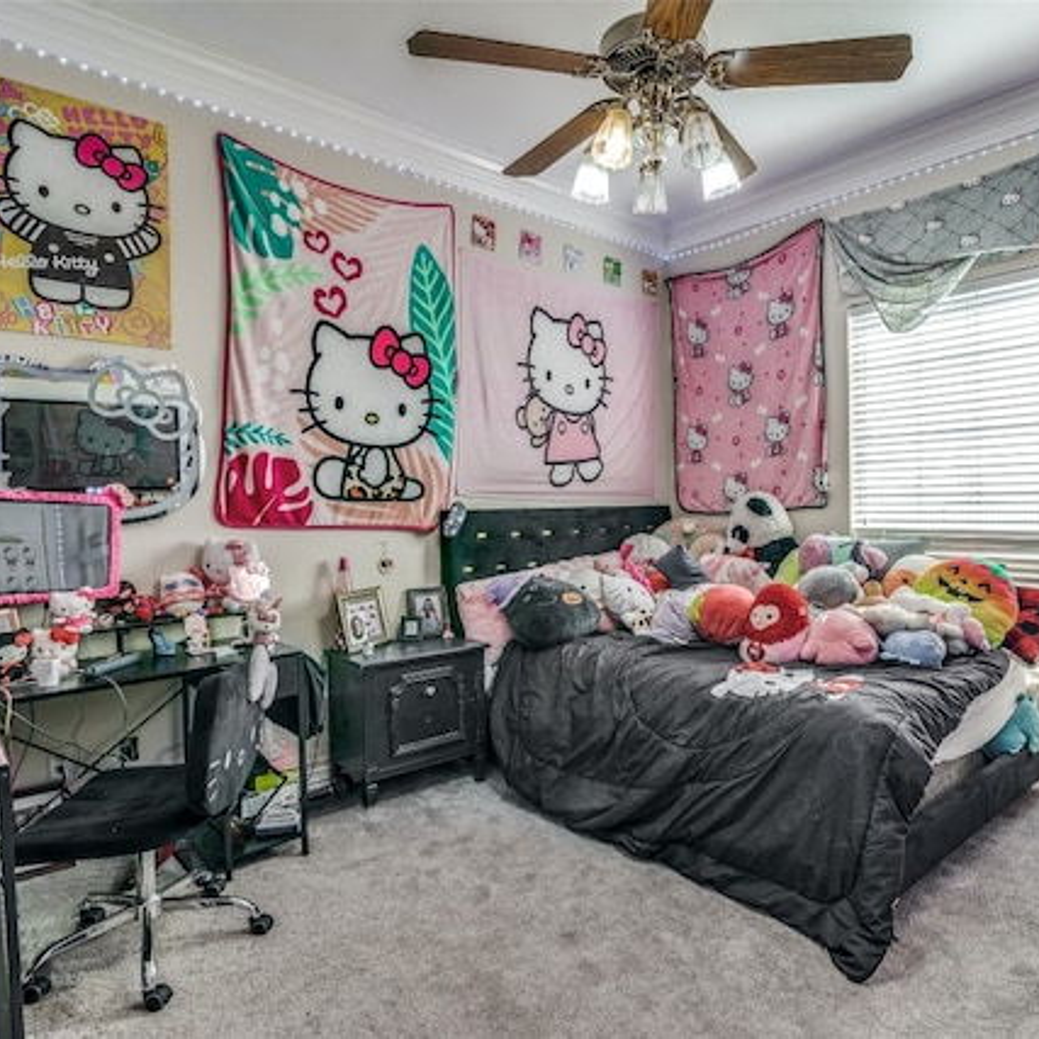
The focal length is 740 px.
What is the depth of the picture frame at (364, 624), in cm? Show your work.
Opposite edges: (355, 589), (366, 651)
Real size ≈ 25.8 cm
Size in the image = √((366 − 355)² + (651 − 589)²) = 63 px
Distance from the camera = focal length × real size / size in the image = 740 × 25.8 / 63 = 303.0 cm
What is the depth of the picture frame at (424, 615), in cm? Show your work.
Opposite edges: (426, 586), (426, 638)
Real size ≈ 23.4 cm
Size in the image = 638 − 586 = 52 px
Distance from the camera = focal length × real size / size in the image = 740 × 23.4 / 52 = 333.0 cm
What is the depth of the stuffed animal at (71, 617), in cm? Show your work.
Opposite edges: (71, 591), (71, 644)
Real size ≈ 15.9 cm
Size in the image = 644 − 591 = 53 px
Distance from the camera = focal length × real size / size in the image = 740 × 15.9 / 53 = 222.0 cm
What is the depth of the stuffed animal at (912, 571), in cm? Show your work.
Opposite edges: (925, 553), (885, 595)
Real size ≈ 24.3 cm
Size in the image = √((925 − 885)² + (595 − 553)²) = 58 px
Distance from the camera = focal length × real size / size in the image = 740 × 24.3 / 58 = 310.0 cm
